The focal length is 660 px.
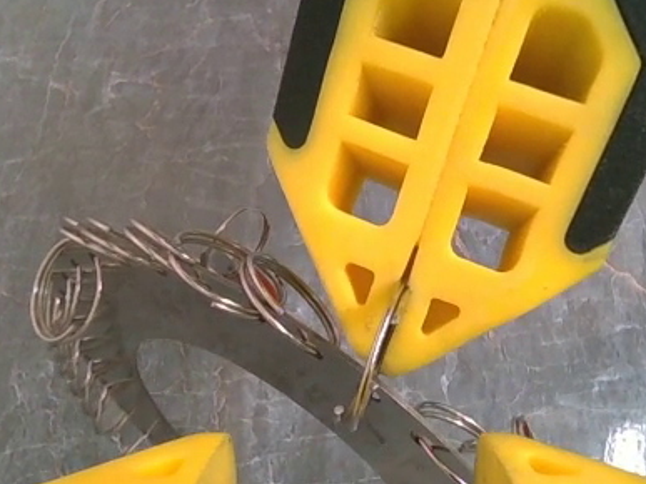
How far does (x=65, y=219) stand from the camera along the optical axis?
0.30m

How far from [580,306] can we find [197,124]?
0.681ft

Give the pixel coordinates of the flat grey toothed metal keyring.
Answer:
(221, 327)

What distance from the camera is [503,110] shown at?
0.282 ft

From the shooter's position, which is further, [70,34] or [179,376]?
[70,34]

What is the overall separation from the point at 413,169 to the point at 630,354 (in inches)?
8.99

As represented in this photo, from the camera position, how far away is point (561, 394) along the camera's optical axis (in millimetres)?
266

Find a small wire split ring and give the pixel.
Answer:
(368, 383)

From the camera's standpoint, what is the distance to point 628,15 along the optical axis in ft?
0.25

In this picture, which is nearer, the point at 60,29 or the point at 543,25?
the point at 543,25

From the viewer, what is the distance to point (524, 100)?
0.08 m

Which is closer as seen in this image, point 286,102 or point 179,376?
point 286,102

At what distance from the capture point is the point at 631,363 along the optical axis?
27.4 centimetres

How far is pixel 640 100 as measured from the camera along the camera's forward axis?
3.13 inches

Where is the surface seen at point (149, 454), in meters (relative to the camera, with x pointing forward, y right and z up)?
(0.084, -0.022, -0.027)

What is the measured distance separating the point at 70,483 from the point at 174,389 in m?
0.19

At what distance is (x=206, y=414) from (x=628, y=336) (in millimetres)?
181

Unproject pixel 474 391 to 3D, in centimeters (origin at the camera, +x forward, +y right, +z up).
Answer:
(26.6, 6.2, -6.0)

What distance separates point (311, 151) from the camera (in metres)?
0.09
